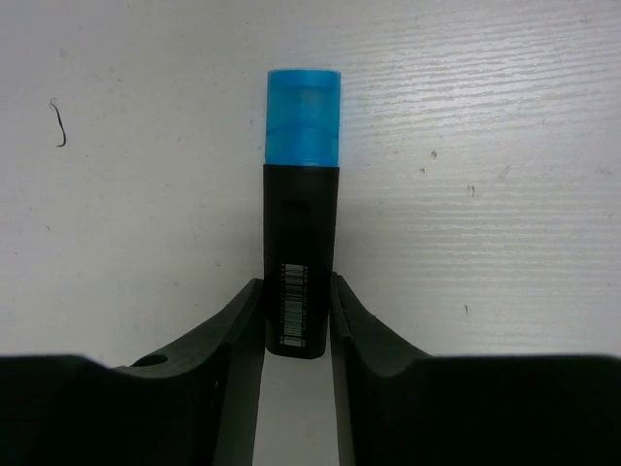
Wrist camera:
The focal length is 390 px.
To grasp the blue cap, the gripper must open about 25 mm.
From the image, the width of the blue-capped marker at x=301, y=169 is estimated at 25 mm.
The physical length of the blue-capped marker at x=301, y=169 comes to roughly 100 mm.
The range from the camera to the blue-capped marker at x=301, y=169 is 129 mm.
